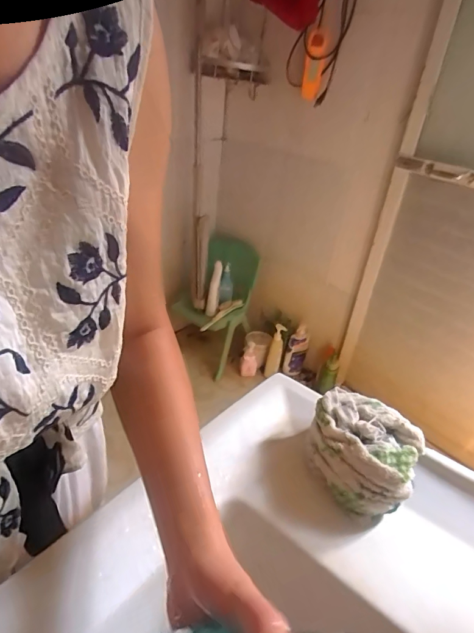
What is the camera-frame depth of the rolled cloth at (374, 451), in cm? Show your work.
Opposite edges: (308, 438), (414, 473)
Real size parallel to the image plane ≈ 12.1 cm
Size in the image = √((414 − 308)² + (473 − 438)²) = 112 px
Focal length ≈ 400 px
Distance = focal length × real size / size in the image = 400 × 12.1 / 112 = 43.2 cm
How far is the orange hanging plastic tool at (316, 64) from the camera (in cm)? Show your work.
Opposite edges: (319, 28), (311, 101)
Real size parallel to the image plane ≈ 24.7 cm
Size in the image = √((319 − 311)² + (101 − 28)²) = 73 px
Distance = focal length × real size / size in the image = 400 × 24.7 / 73 = 135.3 cm
